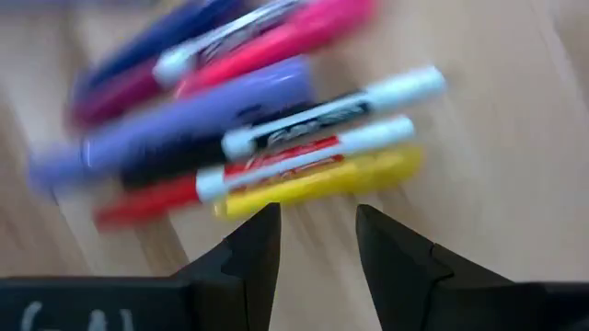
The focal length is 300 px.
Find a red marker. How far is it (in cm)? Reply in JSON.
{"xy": [215, 180], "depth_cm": 12.3}
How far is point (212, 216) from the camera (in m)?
0.134
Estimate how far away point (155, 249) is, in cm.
13.5
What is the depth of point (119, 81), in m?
0.127
